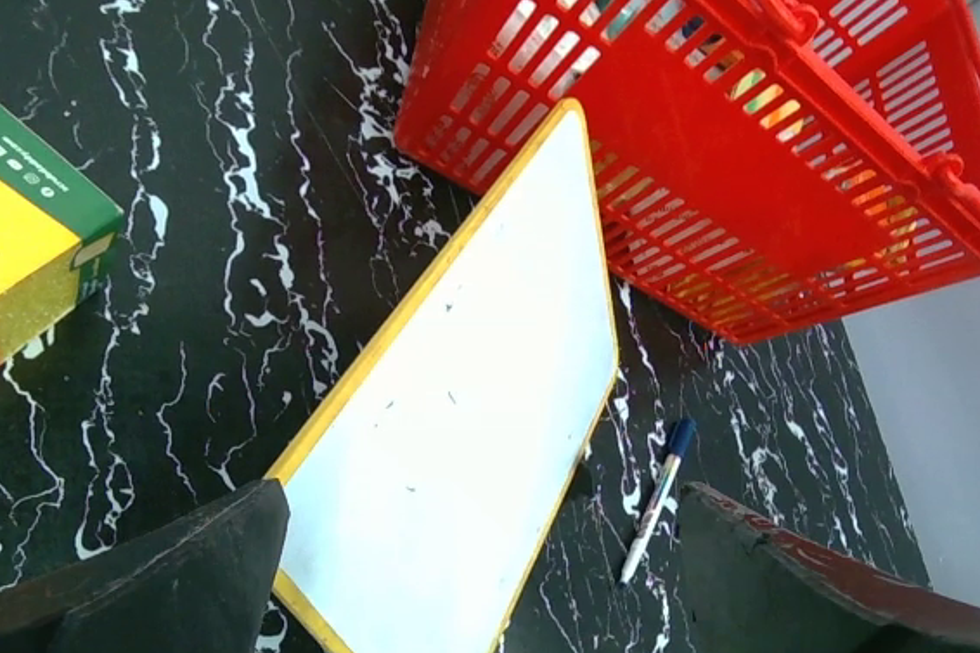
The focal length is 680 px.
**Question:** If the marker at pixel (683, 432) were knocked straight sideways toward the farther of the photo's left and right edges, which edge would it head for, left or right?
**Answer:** Left.

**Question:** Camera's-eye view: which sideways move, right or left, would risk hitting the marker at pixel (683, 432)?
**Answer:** Right.

